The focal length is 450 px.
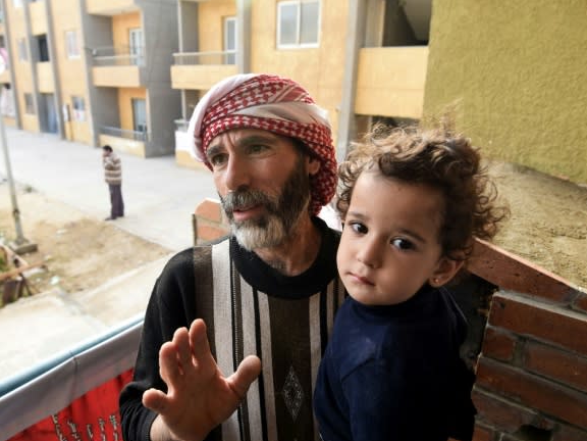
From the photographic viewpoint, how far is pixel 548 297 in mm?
1298

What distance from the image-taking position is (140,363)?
4.60 feet

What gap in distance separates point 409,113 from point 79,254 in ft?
26.2

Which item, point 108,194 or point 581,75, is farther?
point 108,194

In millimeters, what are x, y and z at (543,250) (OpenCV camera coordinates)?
(852, 104, 1594)

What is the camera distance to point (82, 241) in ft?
30.4

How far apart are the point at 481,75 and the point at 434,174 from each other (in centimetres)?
192

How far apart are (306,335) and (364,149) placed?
1.93 feet

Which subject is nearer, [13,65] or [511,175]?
[511,175]

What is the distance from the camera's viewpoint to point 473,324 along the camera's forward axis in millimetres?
1745

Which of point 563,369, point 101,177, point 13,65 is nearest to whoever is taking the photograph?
point 563,369

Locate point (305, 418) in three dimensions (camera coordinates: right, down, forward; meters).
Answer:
(0.03, 0.62, 1.39)

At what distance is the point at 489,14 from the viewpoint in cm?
266

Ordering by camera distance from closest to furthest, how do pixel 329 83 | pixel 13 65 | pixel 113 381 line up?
pixel 113 381 < pixel 329 83 < pixel 13 65

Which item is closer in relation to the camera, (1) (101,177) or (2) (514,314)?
(2) (514,314)

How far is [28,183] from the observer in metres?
14.0

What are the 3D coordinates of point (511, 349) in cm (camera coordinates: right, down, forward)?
(64, 38, 137)

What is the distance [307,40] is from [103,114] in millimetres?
12358

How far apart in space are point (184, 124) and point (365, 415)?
16460 millimetres

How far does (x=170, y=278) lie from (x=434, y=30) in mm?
2414

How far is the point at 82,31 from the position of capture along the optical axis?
63.8 ft

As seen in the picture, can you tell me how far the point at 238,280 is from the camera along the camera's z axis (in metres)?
1.42

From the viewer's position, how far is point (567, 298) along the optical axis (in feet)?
4.16
